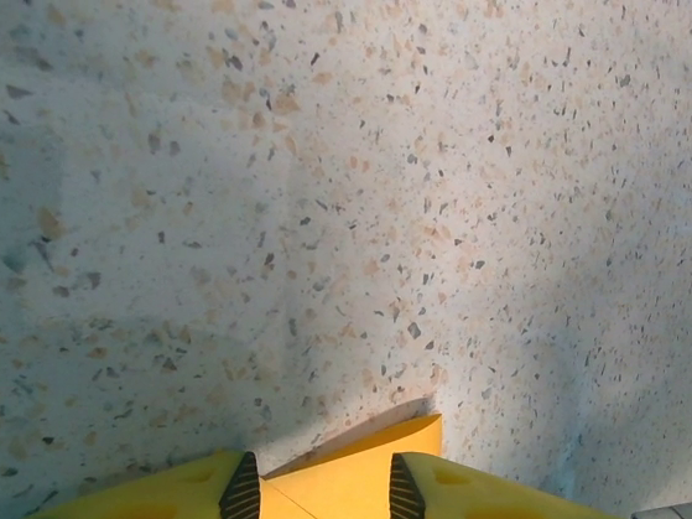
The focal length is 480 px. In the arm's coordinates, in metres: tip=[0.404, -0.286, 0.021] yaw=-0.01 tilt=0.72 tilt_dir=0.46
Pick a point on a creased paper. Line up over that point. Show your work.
Creased paper: at (341, 508)
Where the gripper would land: (293, 453)
Offset right in the picture ≈ 0.013 m
Offset up in the picture ≈ -0.019 m
Picture right, in the arm's axes = (cos(yaw), sin(yaw)) = (cos(-0.01), sin(-0.01)) = (1.000, -0.010)
Picture up, in the arm's axes = (-sin(yaw), cos(yaw)) = (0.010, 1.000)
Move = offset right * picture right + offset up * picture up = 0.013 * (1.000, -0.010) + (-0.019) * (0.010, 1.000) = (0.013, -0.019) m
New position = tip + move = (0.404, -0.286) + (0.013, -0.019) = (0.417, -0.305) m
Length of the move = sqrt(0.013^2 + (-0.019)^2) = 0.023 m
Lined up before moving (within 0.02 m)? 0.023 >= 0.02, so no
